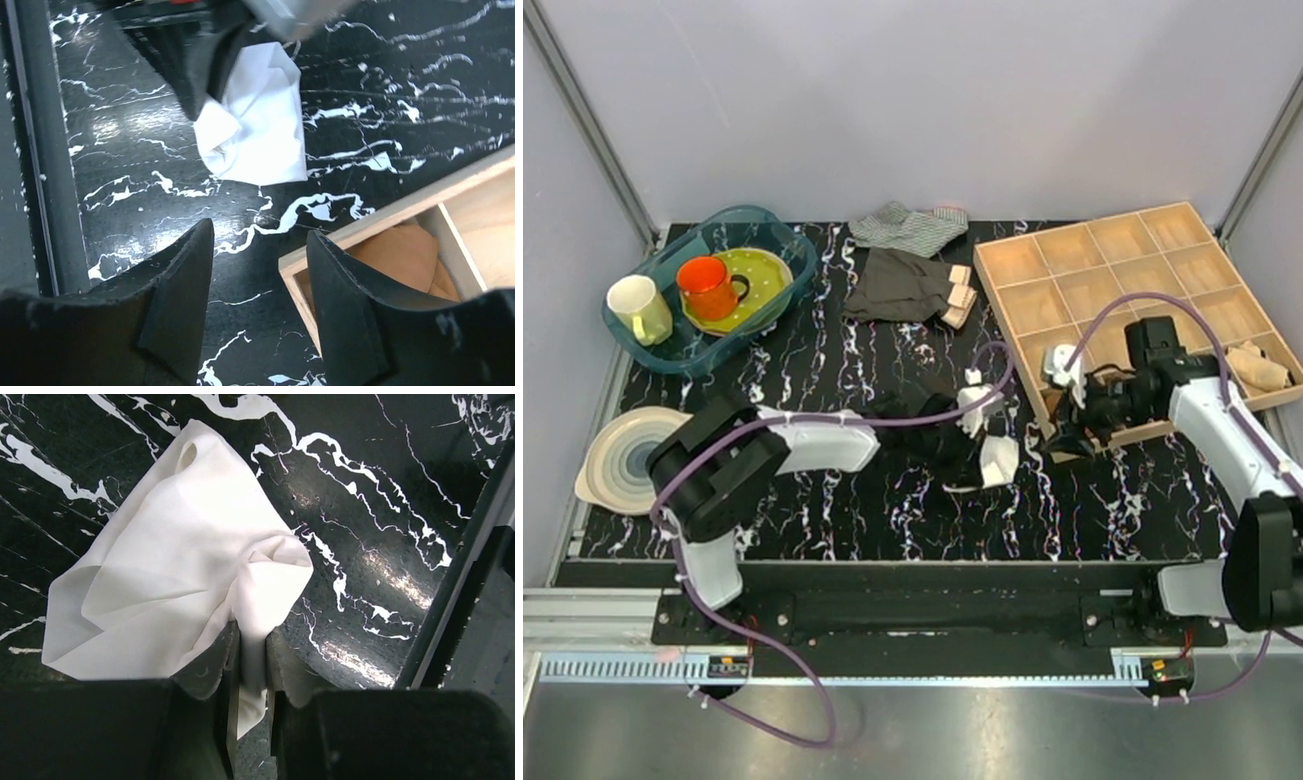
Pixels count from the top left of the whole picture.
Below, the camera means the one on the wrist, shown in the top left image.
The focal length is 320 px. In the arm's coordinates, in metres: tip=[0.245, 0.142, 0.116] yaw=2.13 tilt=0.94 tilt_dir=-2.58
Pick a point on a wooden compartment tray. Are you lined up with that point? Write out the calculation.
Wooden compartment tray: at (362, 228)
Where the gripper would land if lowered vertically: (259, 230)
Gap right in the picture ≈ 0.068 m
Gap up in the picture ≈ 0.002 m
Picture right, in the arm's axes = (cos(yaw), sin(yaw)) = (cos(2.13), sin(2.13)) = (-0.531, 0.848)
Picture up, in the arm's axes = (-sin(yaw), cos(yaw)) = (-0.848, -0.531)
Move = gap right × picture right + gap up × picture up = 0.068 × (-0.531, 0.848) + 0.002 × (-0.848, -0.531) = (-0.038, 0.057) m
New position = tip + move = (0.245, 0.142) + (-0.038, 0.057) = (0.207, 0.199) m
Distance to move = √((-0.038)² + 0.057²) = 0.069 m
Lined up (within 0.02 m)? 0.069 ≥ 0.02, so no
